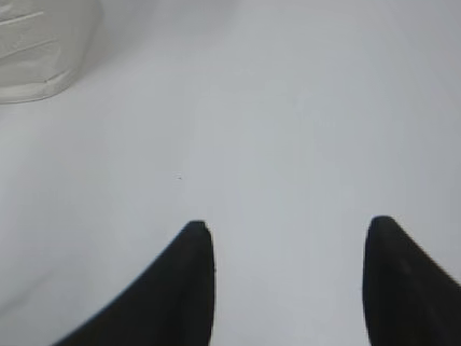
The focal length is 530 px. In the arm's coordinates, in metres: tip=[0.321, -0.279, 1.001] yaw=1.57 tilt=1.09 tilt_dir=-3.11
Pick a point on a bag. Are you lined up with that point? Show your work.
Bag: pixel (24, 1)
Where the gripper would land if lowered straight down: below the image
Offset right in the image: about -0.181 m
Offset up in the image: about 0.250 m
Image right, in the arm's axes = (cos(yaw), sin(yaw)) = (cos(1.57), sin(1.57)) = (0.001, 1.000)
Image up, in the arm's axes = (-sin(yaw), cos(yaw)) = (-1.000, 0.001)
Move = offset right * image right + offset up * image up = -0.181 * (0.001, 1.000) + 0.250 * (-1.000, 0.001) = (-0.250, -0.181) m
Target = tip + move = (0.321, -0.279) + (-0.250, -0.181) = (0.071, -0.460) m
Distance to move = sqrt((-0.250)^2 + (-0.181)^2) = 0.309 m
Lined up (within 0.02 m)? 0.309 >= 0.02, so no
